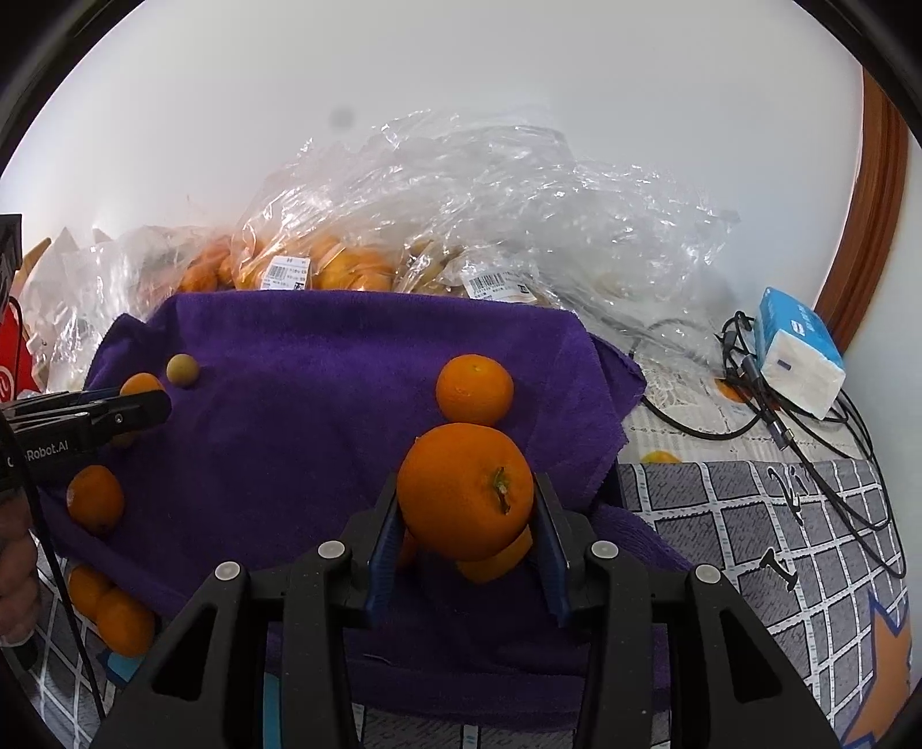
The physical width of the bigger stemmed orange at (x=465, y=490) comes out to 4.1 cm.
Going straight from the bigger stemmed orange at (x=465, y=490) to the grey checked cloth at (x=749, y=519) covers 16.9 cm.
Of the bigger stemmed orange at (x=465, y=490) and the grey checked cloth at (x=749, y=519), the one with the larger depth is the grey checked cloth.
